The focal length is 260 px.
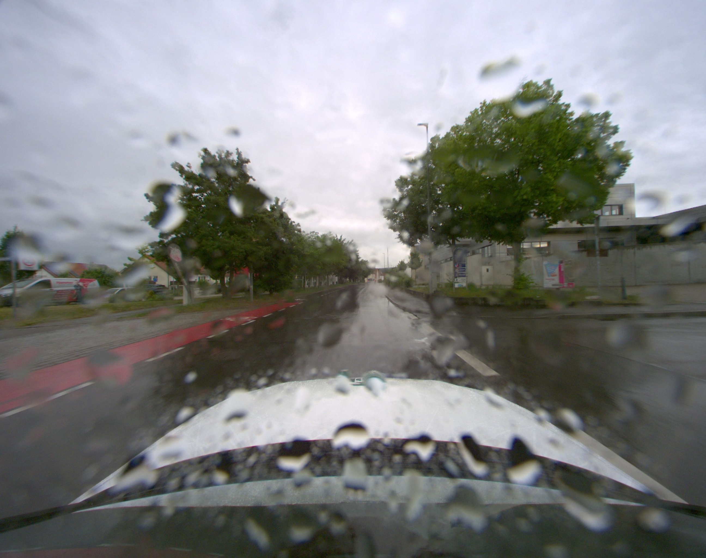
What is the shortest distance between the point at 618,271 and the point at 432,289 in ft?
36.6

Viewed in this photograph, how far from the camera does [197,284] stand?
56900 millimetres

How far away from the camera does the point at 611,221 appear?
2798cm

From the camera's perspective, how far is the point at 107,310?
1342 centimetres

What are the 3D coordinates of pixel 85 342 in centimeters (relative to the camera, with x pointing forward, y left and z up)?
(661, 681, -161)

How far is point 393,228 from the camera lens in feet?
60.2

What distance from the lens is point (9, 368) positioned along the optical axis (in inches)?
181

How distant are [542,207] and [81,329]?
17.1 m

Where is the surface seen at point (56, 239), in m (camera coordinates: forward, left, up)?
(11.27, 12.85, 1.62)

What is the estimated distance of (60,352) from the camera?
18.5 ft

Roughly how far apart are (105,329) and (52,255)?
6.00m

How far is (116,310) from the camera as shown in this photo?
13.8 meters

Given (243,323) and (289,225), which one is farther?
(289,225)

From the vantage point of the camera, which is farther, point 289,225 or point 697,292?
point 289,225

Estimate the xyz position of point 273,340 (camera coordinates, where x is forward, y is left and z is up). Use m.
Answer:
(6.76, 2.16, -1.59)

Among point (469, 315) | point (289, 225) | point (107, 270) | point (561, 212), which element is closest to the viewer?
point (469, 315)

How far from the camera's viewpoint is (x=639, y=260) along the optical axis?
1522 cm

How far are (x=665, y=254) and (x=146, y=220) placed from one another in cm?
2844

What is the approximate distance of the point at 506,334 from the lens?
21.9 feet

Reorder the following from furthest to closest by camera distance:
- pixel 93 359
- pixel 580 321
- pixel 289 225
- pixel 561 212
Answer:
pixel 289 225
pixel 561 212
pixel 580 321
pixel 93 359

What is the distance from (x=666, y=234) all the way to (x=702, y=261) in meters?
31.7

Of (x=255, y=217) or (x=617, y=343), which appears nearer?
(x=617, y=343)

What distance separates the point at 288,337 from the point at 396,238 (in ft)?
44.0
